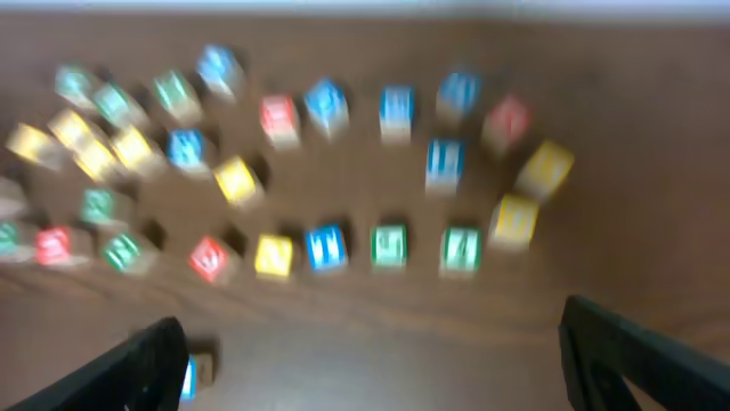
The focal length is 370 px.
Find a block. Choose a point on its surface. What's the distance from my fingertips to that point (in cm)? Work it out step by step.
Where the fingertips would meet: pixel (360, 339), depth ~ 9.5 cm
Block: pixel (541, 177), depth ~ 32.5 cm
Ahead = object depth - fingertip depth = 32.5 - 9.5 = 23.0 cm
Right of the fingertips ~ 15.9 cm
Down from the fingertips ~ -5.8 cm
Total distance = sqrt(ahead**2 + right**2 + down**2) = sqrt(23.0**2 + 15.9**2 + (-5.8)**2) = 28.6 cm
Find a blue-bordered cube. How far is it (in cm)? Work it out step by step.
Pixel: (325, 240)
Edges: (321, 228), (331, 270)
Span in pixels = sqrt((331 - 321)**2 + (270 - 228)**2) = 43 px
True span ~ 3.8 cm
Depth = focal length * true span / span in pixels = 370 * 3.8 / 43 = 32.7 cm
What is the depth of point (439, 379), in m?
0.320
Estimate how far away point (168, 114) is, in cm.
40.7
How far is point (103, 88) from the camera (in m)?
0.419
